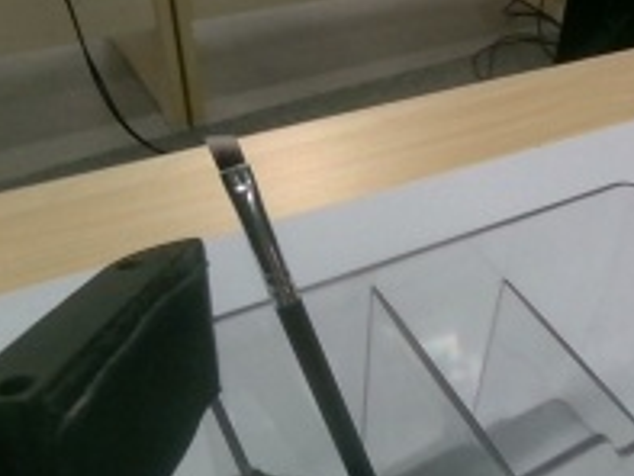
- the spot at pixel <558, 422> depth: 7.0 inches.
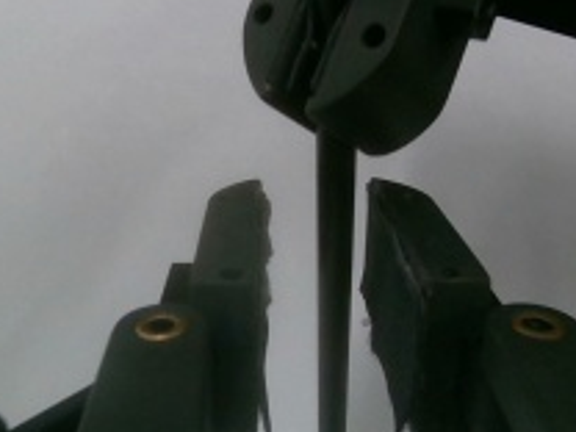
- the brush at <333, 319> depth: 3.7 inches.
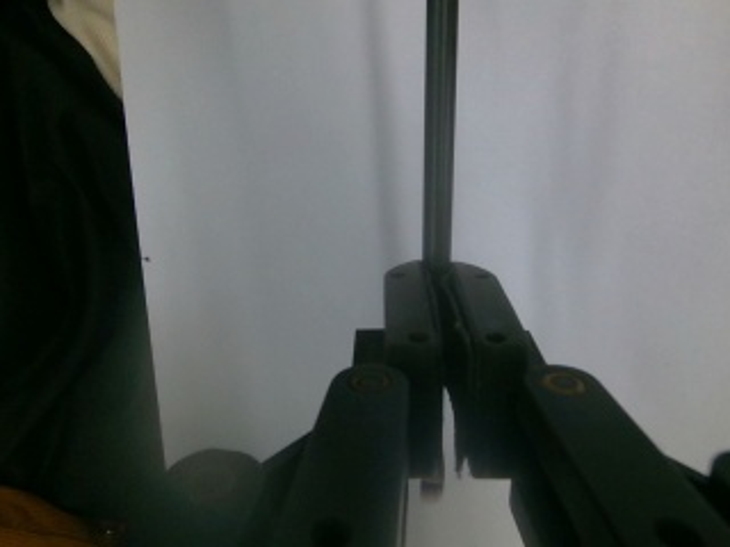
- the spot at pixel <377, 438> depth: 2.4 inches.
